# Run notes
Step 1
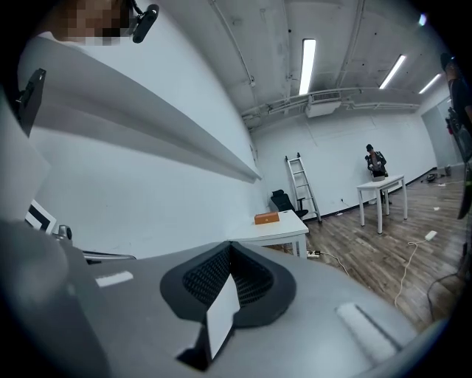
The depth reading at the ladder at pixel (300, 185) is 2.92 meters.
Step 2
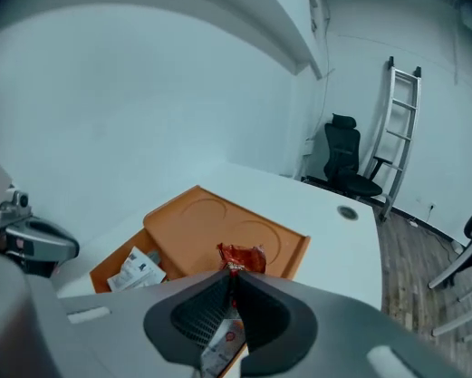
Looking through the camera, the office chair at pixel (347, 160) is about 1.43 meters away.
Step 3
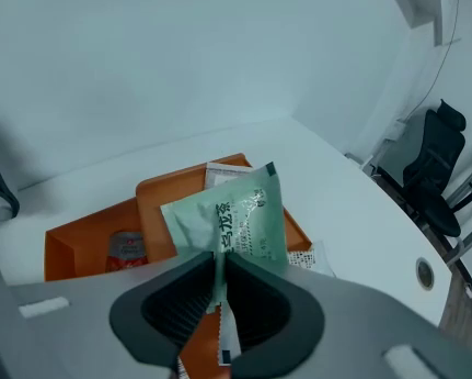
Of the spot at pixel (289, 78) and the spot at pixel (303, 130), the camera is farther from the spot at pixel (303, 130).
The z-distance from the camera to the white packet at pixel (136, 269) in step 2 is 0.18 meters.
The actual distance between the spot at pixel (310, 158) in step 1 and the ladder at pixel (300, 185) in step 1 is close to 0.87 meters.
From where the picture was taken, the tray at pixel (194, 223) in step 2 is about 0.22 meters away.
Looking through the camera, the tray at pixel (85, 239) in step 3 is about 0.17 meters away.
